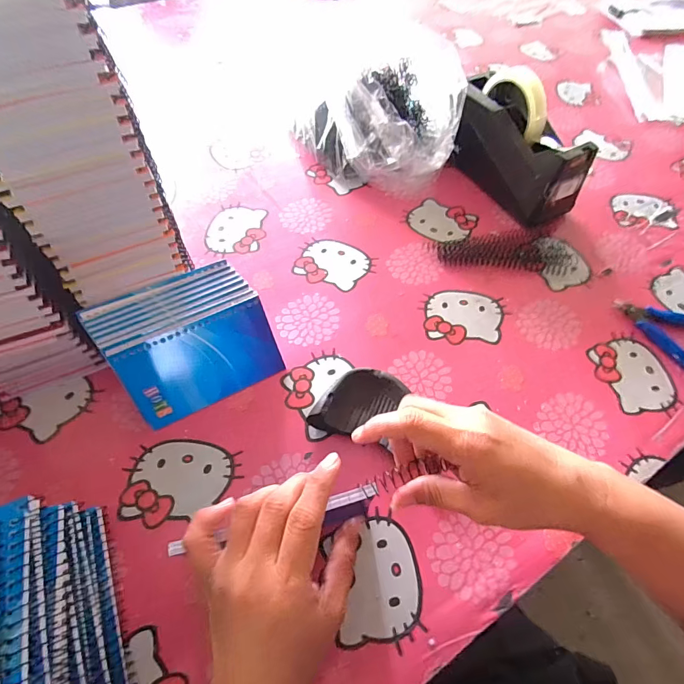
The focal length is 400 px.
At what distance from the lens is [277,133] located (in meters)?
0.597

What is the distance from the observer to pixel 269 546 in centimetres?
21.4

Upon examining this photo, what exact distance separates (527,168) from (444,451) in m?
0.394

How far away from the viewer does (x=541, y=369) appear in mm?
400

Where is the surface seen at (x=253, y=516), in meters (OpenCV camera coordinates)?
(-0.051, 0.100, 0.228)

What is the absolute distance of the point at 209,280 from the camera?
360 mm

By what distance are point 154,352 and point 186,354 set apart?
25 millimetres

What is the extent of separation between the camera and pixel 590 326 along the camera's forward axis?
42.5cm

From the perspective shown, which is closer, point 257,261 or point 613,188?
point 257,261

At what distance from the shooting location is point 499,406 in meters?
0.378

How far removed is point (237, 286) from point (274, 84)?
497 mm

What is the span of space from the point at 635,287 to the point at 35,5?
22.32 inches

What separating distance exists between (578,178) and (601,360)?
22.0cm

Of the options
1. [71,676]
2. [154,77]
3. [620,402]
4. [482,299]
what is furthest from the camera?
[154,77]

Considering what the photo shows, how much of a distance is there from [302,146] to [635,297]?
0.470 meters

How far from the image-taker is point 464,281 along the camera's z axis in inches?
17.92

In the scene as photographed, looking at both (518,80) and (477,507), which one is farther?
(518,80)

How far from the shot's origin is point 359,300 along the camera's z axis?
0.438 metres

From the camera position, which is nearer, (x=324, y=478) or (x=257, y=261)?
(x=324, y=478)

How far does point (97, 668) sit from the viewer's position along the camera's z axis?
24.2cm

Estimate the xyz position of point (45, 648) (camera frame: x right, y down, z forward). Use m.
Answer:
(-0.154, 0.159, 0.206)

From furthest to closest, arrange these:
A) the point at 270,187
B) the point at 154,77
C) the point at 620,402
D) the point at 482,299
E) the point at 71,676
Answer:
the point at 154,77, the point at 270,187, the point at 482,299, the point at 620,402, the point at 71,676

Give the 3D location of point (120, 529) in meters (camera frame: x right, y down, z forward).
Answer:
(-0.175, 0.148, 0.313)
